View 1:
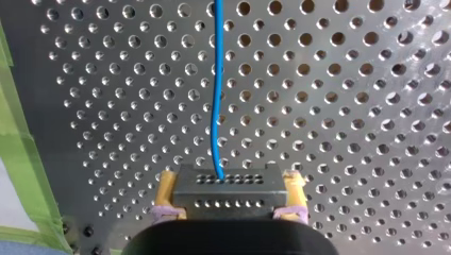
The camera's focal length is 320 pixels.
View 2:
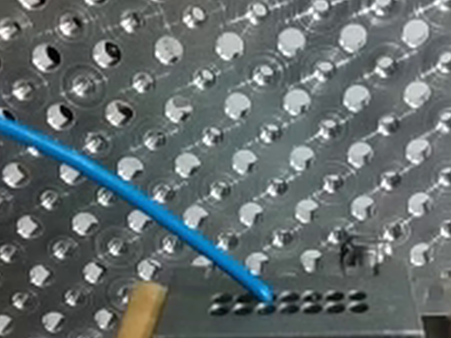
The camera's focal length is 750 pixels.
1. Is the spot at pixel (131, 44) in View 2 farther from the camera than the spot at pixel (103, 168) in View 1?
nope
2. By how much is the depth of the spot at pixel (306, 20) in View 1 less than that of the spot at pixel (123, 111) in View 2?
2.3 inches
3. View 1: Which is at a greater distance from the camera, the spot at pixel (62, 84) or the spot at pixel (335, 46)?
the spot at pixel (62, 84)
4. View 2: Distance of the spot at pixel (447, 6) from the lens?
9.3 inches
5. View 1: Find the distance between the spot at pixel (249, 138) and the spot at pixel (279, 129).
1.0 inches
